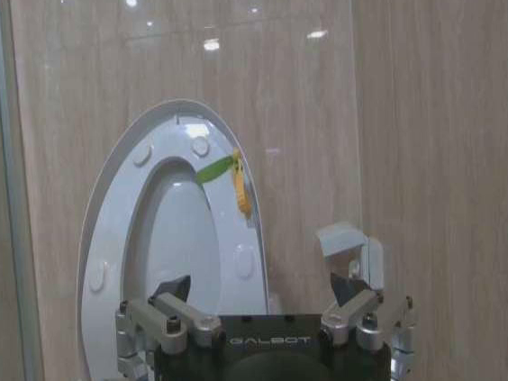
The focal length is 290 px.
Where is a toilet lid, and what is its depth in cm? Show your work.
Position in the image: (158, 226)
Endpoints: (80, 250), (260, 234)
Size in the image = √((260 - 80)² + (250 - 234)²) = 181 px
Physical size ≈ 38.2 cm
Depth = focal length × physical size / size in the image = 290 × 38.2 / 181 = 61.2 cm
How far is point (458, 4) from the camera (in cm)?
41.9
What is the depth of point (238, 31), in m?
0.894
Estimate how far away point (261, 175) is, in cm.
90.4
